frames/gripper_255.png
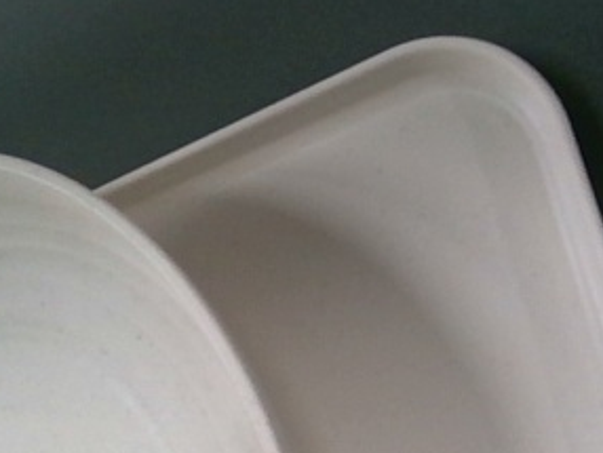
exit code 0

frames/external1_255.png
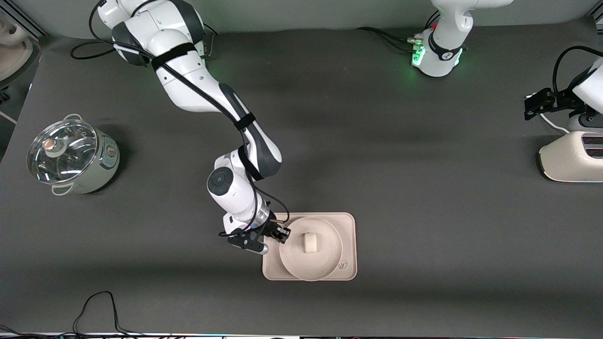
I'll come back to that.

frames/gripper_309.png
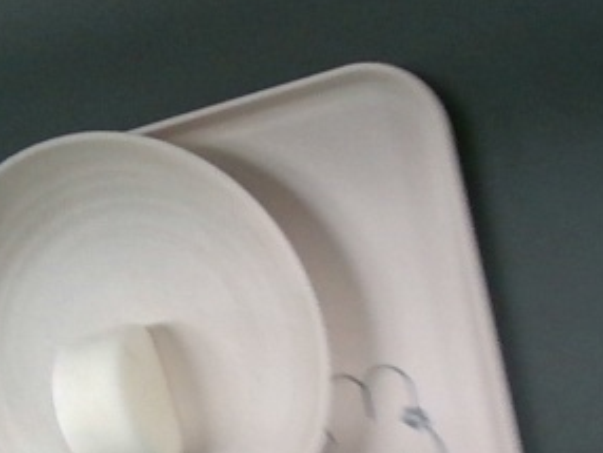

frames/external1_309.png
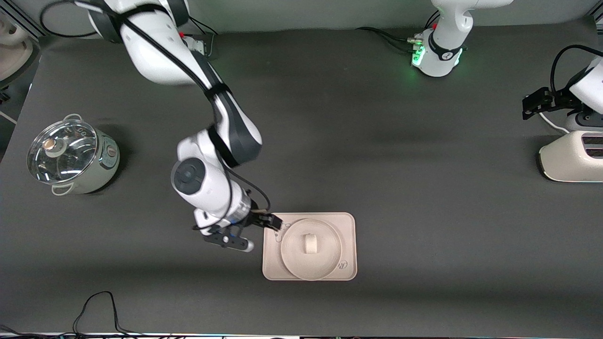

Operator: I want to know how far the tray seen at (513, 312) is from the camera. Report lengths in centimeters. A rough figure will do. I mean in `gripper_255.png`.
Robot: 19
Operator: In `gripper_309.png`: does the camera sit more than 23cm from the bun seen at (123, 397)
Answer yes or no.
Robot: Yes
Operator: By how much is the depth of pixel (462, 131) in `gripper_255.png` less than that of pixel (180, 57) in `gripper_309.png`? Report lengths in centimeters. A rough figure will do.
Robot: 16
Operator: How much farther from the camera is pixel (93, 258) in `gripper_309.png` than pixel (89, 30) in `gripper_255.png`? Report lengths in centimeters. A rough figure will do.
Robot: 9
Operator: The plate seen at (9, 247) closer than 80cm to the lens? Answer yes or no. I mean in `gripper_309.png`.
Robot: Yes
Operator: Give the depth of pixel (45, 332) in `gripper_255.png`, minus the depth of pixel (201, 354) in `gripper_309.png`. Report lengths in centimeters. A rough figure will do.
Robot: -14
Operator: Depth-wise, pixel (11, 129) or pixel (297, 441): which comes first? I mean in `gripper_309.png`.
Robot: pixel (297, 441)
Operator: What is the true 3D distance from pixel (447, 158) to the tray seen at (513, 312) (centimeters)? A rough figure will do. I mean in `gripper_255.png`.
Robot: 4
